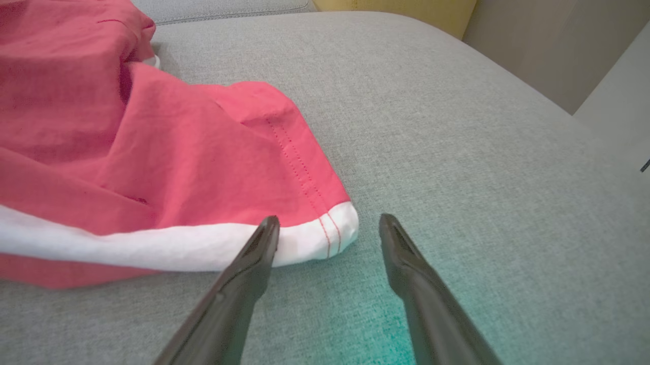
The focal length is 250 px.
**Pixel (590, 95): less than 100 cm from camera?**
yes

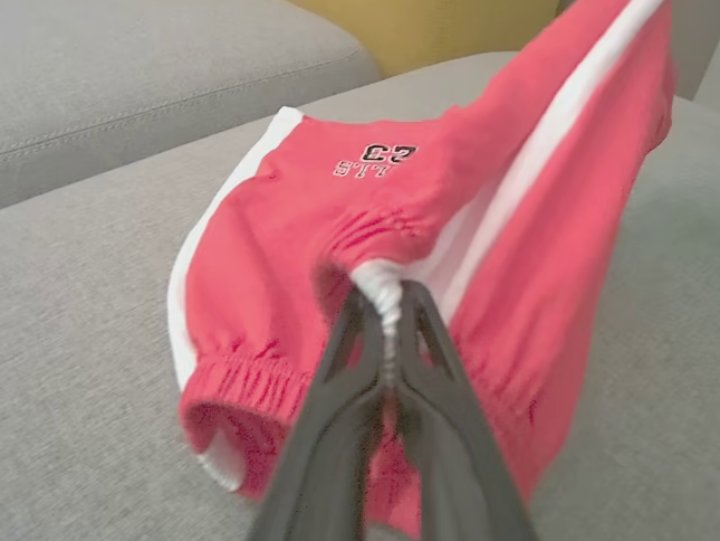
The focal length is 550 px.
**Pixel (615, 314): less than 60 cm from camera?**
yes

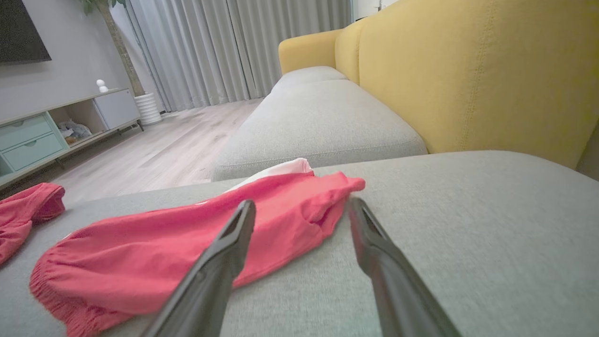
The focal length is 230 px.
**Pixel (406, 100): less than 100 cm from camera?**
yes

